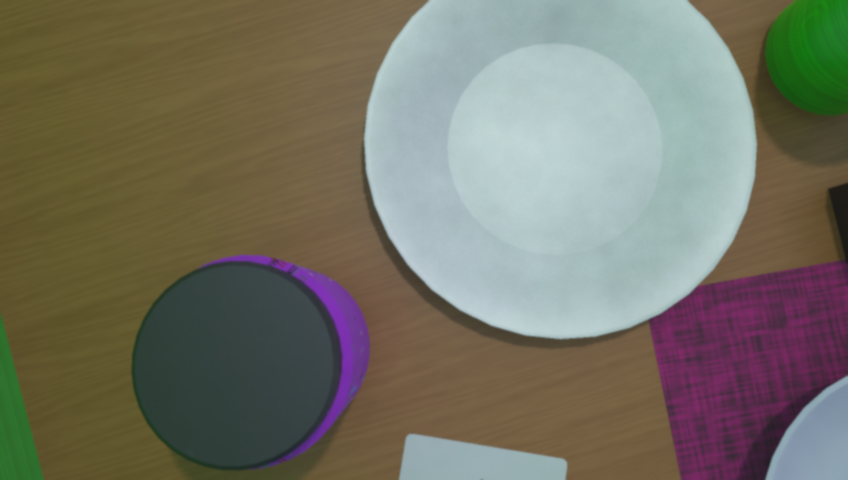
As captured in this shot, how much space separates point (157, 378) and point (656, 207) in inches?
10.36

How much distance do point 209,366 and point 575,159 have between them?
0.22 metres

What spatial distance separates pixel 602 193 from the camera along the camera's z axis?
0.40 meters

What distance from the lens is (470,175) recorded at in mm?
400

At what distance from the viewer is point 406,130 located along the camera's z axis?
393mm

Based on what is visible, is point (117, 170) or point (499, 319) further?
point (117, 170)

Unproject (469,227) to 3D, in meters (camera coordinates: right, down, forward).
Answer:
(0.024, -0.007, 0.395)

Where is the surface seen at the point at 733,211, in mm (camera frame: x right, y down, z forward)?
(160, -15, 383)

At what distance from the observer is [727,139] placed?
38.9cm

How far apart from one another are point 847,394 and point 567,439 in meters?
0.14

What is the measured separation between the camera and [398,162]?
390mm

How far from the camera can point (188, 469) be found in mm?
390

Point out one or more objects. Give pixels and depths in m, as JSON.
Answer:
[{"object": "jar", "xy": [248, 361], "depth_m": 0.279}]

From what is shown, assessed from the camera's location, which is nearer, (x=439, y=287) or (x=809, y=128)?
(x=439, y=287)

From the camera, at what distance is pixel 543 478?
0.39 meters

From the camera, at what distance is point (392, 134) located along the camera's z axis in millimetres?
390

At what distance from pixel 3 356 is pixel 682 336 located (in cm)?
35.9
